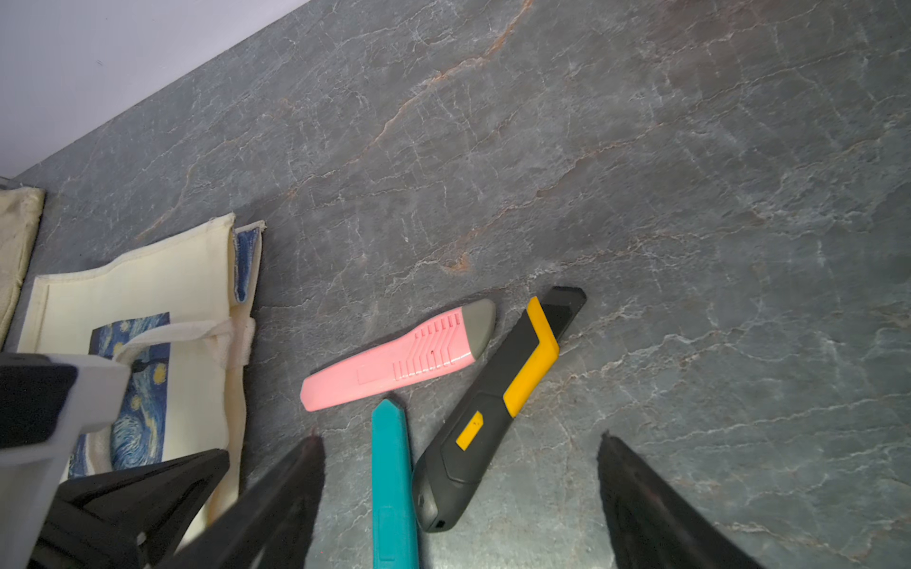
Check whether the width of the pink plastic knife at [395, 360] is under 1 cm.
No.
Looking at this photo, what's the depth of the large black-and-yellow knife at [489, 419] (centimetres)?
Approximately 17.7 cm.
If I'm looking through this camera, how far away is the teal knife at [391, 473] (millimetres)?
Approximately 197 mm.
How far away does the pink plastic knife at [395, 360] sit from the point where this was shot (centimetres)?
Approximately 21.0 cm.
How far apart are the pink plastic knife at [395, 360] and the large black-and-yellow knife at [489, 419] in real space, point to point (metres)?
Approximately 0.071 m.
